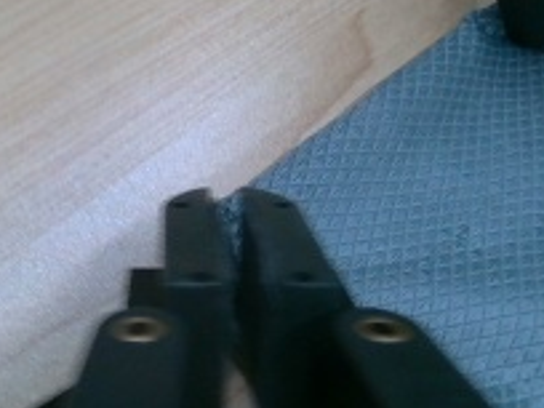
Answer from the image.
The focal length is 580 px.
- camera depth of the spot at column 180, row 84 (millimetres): 135
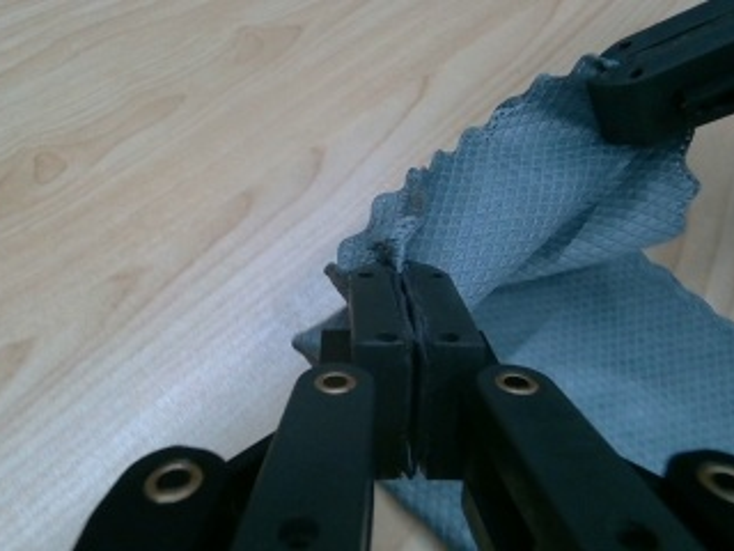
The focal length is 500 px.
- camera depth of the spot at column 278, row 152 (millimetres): 189
